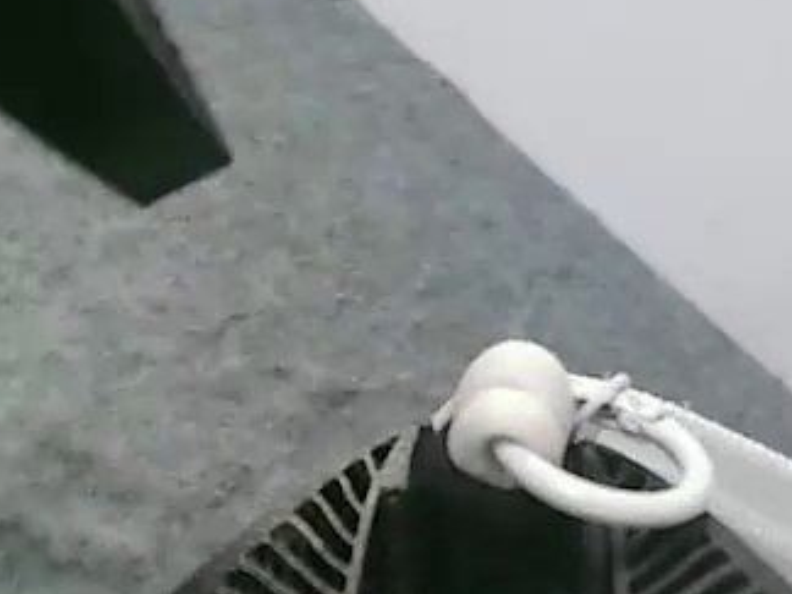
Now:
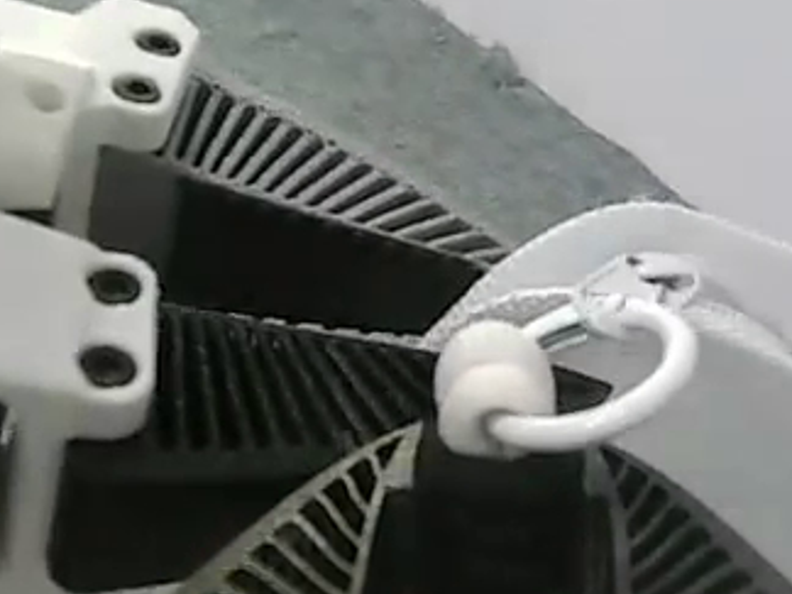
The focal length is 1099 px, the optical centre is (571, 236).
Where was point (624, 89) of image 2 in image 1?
[454, 15]
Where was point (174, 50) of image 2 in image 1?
moved
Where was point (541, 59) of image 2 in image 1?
out of view
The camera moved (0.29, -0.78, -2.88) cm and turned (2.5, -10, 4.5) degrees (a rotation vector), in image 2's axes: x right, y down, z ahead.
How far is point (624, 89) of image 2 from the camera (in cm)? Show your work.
Match in image 1: (454, 15)
Lens distortion: small
Corrected for the turn = (454, 15) rotated by (-2.5, 10, -4.5) degrees = (631, 68)
Parallax in y = 68 - 89 = -21 px
Pixels from centre = 68 - 236 = -168 px
Depth = (focal length * move down - pixels from centre * move ahead) / parallax = (1099 * (-0.78) - (-168) * (-2.88)) / (-21) = (-857.22 - 483.84) / (-21) = -1341.06 / (-21) = 63.9 cm
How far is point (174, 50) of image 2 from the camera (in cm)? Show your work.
Match in image 1: it moved, so can't triangulate
Estimated depth ≈ 14.1 cm
